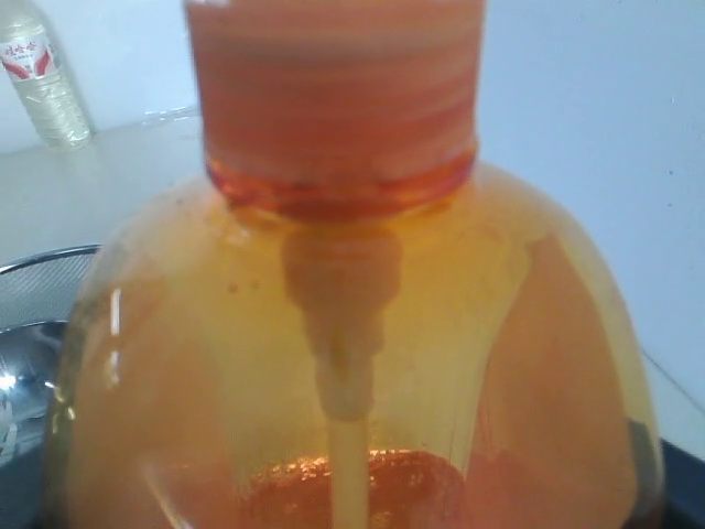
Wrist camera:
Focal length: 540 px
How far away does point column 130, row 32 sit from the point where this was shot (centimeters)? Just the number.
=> 76.8
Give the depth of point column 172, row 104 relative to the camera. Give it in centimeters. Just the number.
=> 82.7
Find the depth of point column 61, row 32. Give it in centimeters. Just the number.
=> 76.2
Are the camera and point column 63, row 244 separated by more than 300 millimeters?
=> yep
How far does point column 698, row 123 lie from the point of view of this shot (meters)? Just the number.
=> 0.234
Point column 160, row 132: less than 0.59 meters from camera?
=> nope
